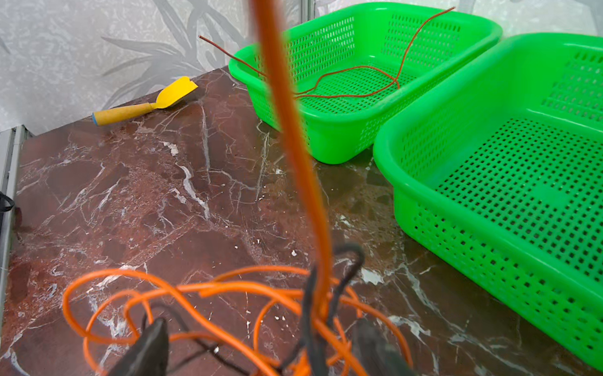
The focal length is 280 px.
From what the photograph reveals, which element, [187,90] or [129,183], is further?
[187,90]

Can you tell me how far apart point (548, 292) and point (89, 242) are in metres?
0.433

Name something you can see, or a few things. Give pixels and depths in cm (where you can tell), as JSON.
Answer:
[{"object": "snarl", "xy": [213, 289], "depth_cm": 27.3}, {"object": "red-brown cable", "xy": [341, 91]}, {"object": "counter", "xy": [128, 201], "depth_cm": 35.3}, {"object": "green basket", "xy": [341, 149], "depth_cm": 36.4}, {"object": "black cable", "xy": [359, 260]}]

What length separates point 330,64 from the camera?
57.4cm

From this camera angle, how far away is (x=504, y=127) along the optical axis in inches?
17.49

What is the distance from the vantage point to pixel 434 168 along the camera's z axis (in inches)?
14.83

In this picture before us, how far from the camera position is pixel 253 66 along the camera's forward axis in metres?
0.455

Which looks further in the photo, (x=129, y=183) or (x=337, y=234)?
(x=129, y=183)

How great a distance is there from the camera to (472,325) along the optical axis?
0.268 metres

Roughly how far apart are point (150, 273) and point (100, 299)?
53 millimetres

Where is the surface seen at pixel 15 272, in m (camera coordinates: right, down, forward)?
(-0.334, 0.094, 0.280)

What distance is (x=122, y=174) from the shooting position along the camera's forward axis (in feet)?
1.273

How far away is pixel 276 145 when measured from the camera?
0.431 m

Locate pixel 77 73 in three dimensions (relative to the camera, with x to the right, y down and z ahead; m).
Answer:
(-0.468, -0.226, 0.503)

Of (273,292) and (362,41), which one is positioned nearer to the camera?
(273,292)

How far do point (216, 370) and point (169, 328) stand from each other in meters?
0.059

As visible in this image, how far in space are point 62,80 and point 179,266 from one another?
50.2cm

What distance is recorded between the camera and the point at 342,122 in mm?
304
